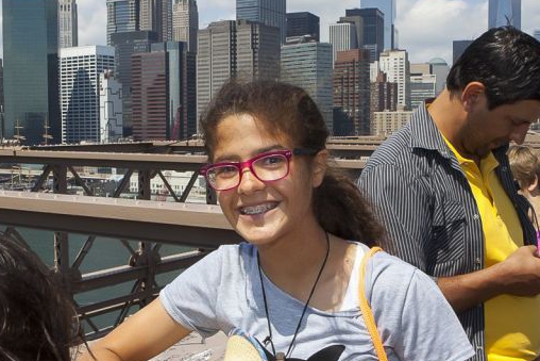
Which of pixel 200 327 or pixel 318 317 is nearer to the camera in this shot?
pixel 318 317

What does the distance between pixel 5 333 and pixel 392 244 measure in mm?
897

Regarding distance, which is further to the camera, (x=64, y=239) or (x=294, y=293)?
(x=64, y=239)

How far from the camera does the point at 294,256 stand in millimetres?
1374

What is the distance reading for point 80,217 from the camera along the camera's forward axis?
2.61 m

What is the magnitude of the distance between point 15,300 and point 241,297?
1.62 feet

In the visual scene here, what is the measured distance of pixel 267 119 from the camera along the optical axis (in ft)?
4.41

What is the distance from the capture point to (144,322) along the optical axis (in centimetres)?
156

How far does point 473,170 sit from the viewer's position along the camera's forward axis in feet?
6.05

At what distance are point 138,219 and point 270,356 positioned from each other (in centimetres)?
115

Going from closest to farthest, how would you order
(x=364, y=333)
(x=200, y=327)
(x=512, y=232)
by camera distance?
(x=364, y=333)
(x=200, y=327)
(x=512, y=232)

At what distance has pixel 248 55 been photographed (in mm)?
1976

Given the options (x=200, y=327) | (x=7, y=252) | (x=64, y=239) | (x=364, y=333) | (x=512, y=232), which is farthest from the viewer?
(x=64, y=239)

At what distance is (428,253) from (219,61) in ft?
156

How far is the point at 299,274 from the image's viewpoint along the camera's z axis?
54.1 inches

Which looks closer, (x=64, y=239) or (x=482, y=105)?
(x=482, y=105)

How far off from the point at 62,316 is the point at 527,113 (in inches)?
47.3

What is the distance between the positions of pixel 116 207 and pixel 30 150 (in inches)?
238

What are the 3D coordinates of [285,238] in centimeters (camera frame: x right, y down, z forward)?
(3, 11, 137)

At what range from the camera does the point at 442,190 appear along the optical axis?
5.66 feet

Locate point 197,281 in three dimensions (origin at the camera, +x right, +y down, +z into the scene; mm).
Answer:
(-148, 205, 1506)

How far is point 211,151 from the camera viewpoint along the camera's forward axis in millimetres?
1403

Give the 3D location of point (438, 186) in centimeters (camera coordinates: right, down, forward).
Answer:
(38, 1, 172)
